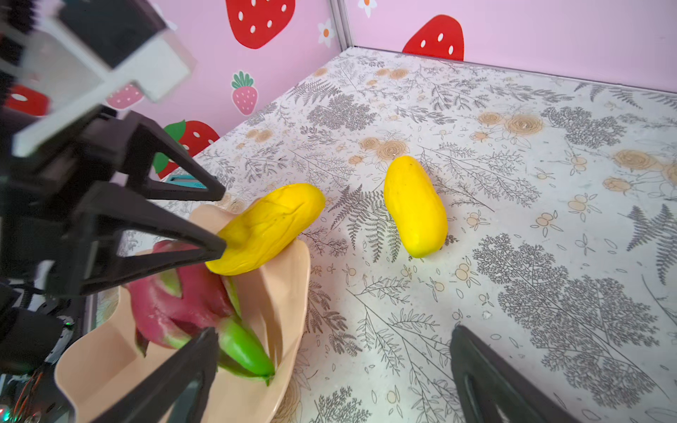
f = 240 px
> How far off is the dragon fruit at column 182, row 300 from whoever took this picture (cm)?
20.6cm.
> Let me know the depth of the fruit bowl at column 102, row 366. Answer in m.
It's 0.230m away.
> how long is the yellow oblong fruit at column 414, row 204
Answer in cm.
It's 10.5cm long.
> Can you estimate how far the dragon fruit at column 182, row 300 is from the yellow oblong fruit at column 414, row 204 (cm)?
approx 22.7cm
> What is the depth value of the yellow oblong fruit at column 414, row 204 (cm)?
23.3cm from the camera.
